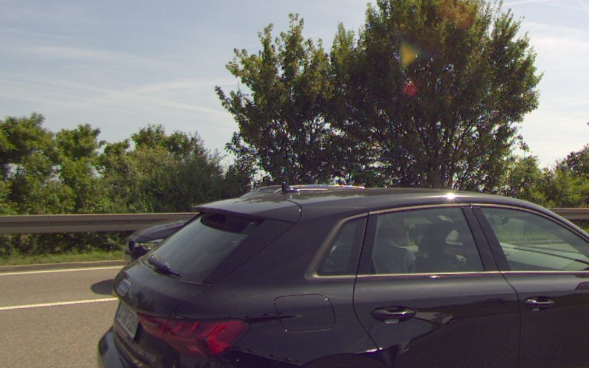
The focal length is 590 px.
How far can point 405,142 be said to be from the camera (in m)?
17.3

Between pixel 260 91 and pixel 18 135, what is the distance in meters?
5.94

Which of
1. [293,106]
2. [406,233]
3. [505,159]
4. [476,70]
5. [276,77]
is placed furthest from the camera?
[505,159]

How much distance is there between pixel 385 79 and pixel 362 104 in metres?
0.98

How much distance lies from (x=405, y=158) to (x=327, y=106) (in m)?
3.04

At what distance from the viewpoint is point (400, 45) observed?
16982 mm

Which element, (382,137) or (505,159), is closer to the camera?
(382,137)

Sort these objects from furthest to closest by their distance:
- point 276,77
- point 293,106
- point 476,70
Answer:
point 476,70 → point 276,77 → point 293,106

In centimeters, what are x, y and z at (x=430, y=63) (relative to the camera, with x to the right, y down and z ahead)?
(406, -343, 1730)

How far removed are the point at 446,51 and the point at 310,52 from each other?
444cm

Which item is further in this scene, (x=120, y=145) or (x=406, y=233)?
(x=120, y=145)

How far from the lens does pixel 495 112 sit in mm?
18857

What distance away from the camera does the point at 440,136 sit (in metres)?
18.3

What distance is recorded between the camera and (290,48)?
16200mm

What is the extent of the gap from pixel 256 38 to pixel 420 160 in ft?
19.7

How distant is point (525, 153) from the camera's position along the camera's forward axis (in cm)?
2025

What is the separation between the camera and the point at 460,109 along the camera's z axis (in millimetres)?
17958

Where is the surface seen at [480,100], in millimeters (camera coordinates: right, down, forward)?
(5852, -2543, 18180)

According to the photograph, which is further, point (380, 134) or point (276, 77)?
point (380, 134)

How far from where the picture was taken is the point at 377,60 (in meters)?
16.9

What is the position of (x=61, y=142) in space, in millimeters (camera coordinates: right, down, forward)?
(-5550, -962, 14976)

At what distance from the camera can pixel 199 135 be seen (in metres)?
15.9

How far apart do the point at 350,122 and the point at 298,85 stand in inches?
191
